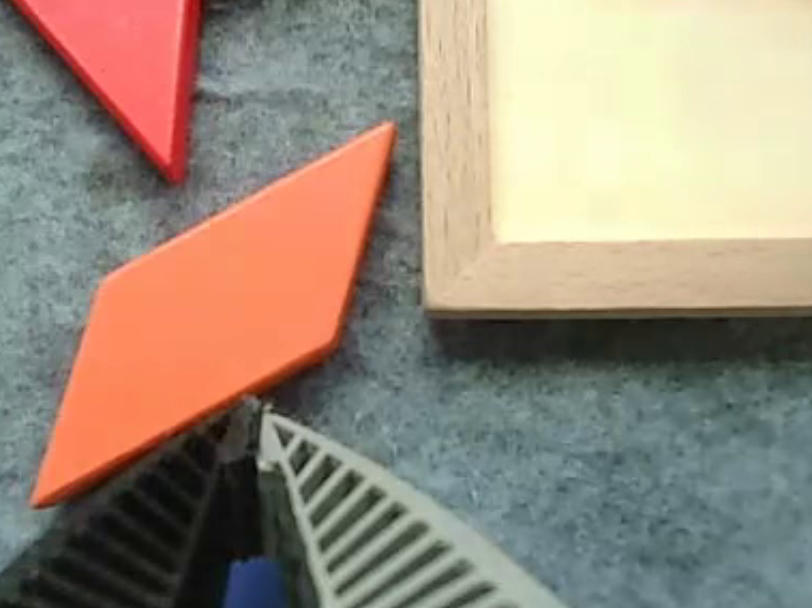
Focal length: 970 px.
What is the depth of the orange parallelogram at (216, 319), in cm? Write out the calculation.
Actual span ≈ 2.6 cm
Edges: (172, 240), (257, 393)
Apparent span = sqrt((257 - 172)^2 + (393 - 240)^2) = 175 px
Depth = focal length * actual span / apparent span = 970 * 2.6 / 175 = 14.4 cm
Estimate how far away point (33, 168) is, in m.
0.154
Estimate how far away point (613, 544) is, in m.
0.134
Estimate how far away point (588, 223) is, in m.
0.141
